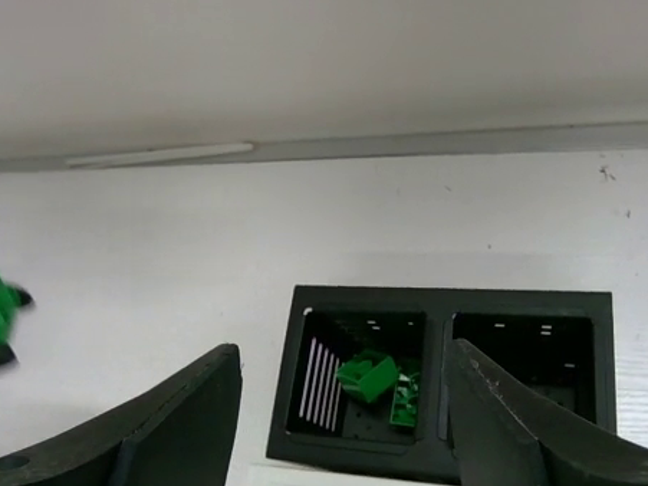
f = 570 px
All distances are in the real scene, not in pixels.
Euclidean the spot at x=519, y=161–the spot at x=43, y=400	494mm.
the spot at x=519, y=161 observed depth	494mm.
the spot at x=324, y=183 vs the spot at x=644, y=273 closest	The spot at x=644, y=273.
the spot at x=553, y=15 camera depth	411mm.
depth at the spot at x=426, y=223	497mm.
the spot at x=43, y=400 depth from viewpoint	547mm.
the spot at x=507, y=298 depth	316mm.
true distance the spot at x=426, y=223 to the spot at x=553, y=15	189mm.
